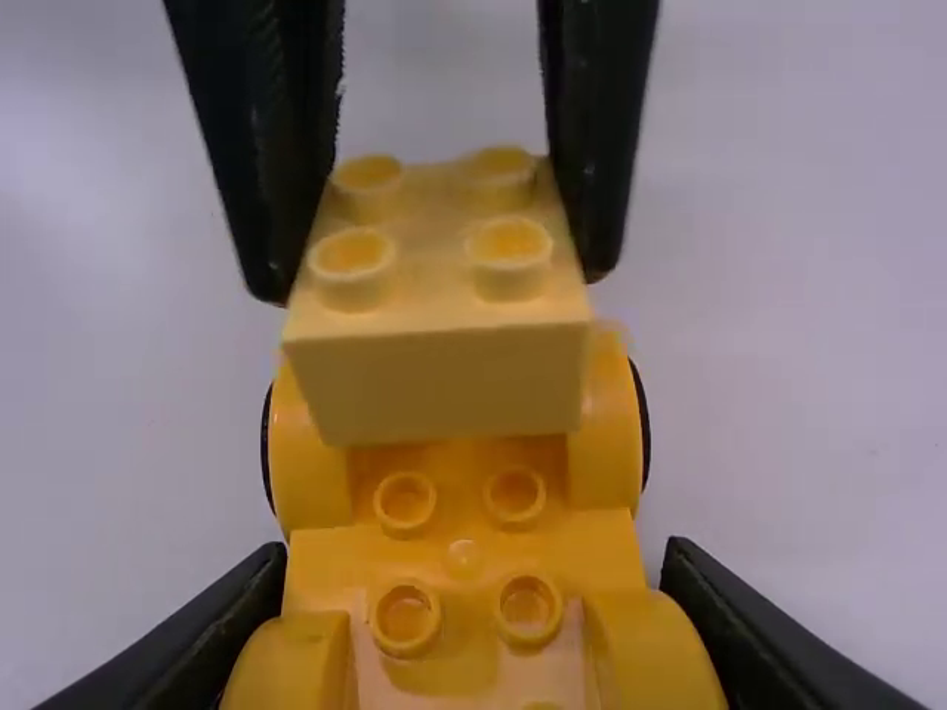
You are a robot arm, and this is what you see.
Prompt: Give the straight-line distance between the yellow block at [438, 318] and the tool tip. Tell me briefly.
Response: From the end effector fingertips to the yellow block at [438, 318] it is 0.053 m.

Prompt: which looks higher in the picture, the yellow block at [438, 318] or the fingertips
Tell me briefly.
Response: In the picture, the yellow block at [438, 318] appears higher than the fingertips.

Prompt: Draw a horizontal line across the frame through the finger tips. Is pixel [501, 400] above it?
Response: Yes.

